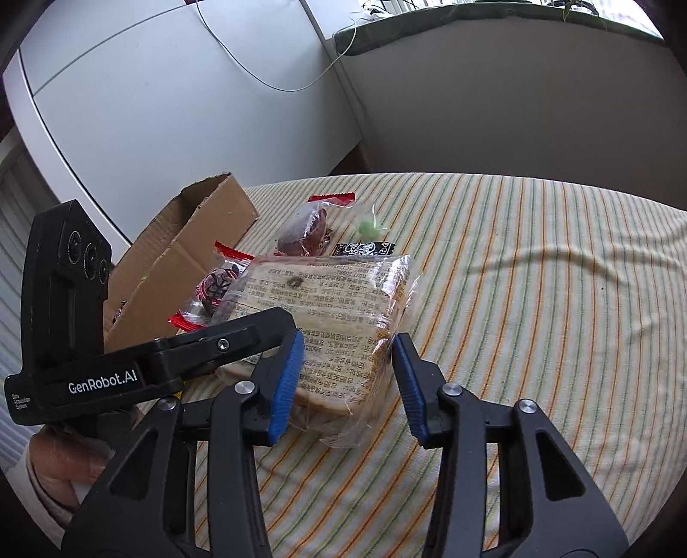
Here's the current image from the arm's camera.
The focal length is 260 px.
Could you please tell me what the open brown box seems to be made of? Cardboard
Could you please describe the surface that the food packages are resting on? A striped fabric cover
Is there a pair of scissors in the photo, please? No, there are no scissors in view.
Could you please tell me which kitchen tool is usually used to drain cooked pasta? A colander
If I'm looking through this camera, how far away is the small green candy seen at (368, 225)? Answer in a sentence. The small green candy seen at (368, 225) has a depth from the camera of 18.5 centimeters.
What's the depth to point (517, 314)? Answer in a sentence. The camera is separated from point (517, 314) by 11.4 centimeters.
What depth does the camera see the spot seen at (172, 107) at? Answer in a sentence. The depth of the spot seen at (172, 107) is 28.5 centimeters.
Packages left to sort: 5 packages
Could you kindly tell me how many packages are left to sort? 5 packages
